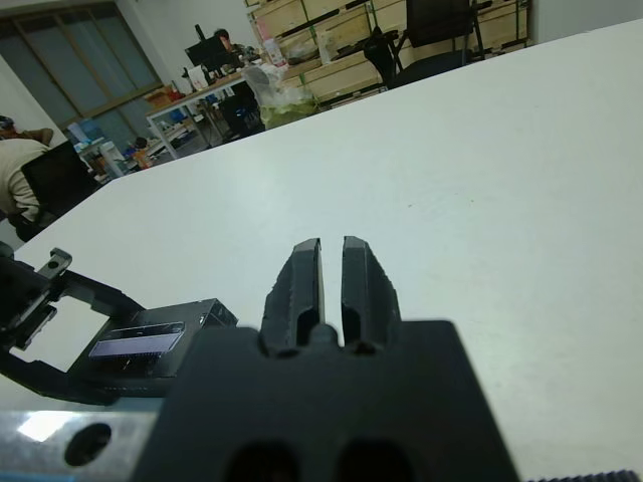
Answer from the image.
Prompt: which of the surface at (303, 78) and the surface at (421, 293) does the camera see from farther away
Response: the surface at (303, 78)

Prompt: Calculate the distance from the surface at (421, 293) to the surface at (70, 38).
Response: 5.57 m

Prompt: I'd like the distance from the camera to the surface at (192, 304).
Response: 0.21 m

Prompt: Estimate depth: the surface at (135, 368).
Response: 0.19 m

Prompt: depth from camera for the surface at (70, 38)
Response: 3.61 m

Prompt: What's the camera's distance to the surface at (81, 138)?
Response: 2.92 m

